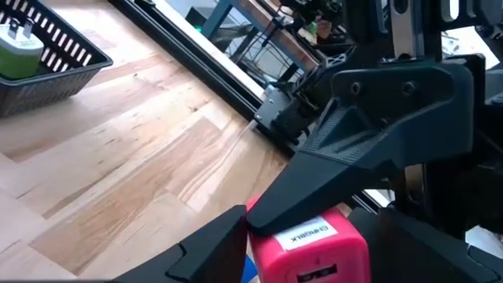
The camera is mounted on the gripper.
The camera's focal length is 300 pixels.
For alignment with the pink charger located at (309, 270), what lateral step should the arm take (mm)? 3mm to the left
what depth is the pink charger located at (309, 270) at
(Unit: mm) 86mm
